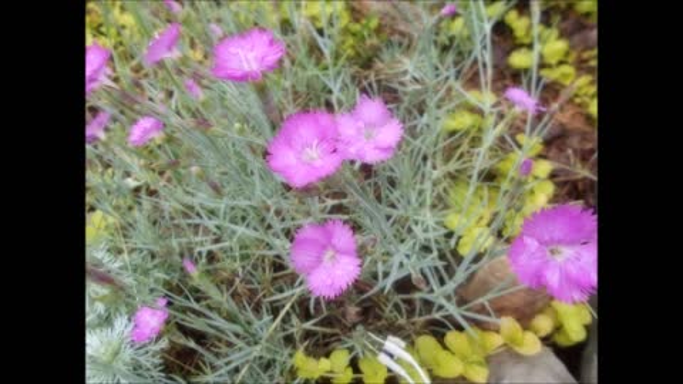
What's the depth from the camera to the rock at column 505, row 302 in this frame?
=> Estimated at 0.522 metres.
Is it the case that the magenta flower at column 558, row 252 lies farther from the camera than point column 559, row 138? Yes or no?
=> No
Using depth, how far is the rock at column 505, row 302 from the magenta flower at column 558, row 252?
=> approx 0.131 metres
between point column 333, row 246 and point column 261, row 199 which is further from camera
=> I'd go with point column 261, row 199.
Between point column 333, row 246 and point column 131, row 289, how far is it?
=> Roughly 0.110 metres.
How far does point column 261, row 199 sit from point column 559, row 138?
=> Estimated: 0.210 metres.
